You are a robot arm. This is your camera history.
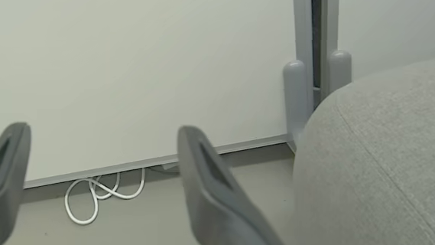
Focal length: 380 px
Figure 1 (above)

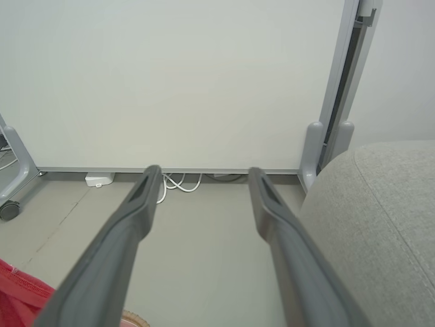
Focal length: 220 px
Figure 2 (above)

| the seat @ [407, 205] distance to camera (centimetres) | 22.8 |
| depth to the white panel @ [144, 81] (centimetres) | 57.6 |
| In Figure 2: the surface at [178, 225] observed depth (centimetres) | 64.8 |
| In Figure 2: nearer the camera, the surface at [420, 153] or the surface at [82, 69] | surface at [420, 153] |
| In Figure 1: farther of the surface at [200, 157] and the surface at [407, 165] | surface at [407, 165] |
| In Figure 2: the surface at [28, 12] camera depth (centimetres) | 49.0 |
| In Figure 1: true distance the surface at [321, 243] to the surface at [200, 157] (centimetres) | 37.7 |
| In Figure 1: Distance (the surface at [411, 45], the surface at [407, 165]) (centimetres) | 52.5 |
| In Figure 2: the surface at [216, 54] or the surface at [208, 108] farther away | surface at [208, 108] |
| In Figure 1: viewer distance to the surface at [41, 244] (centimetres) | 74.6 |
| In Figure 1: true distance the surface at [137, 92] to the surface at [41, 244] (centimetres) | 38.9 |
